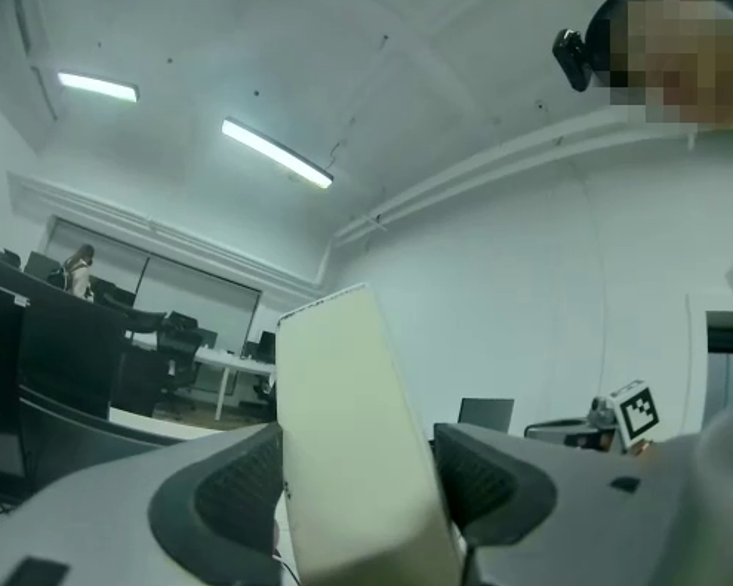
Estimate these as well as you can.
the spot at pixel 296,307 depth value (metres): 3.61
the spot at pixel 271,116 depth value (metres): 2.07
the spot at pixel 434,204 depth value (metres): 2.48
the spot at pixel 406,181 depth value (metres): 2.68
the spot at pixel 529,330 depth value (metres): 1.30
the spot at pixel 523,370 depth value (metres): 1.24
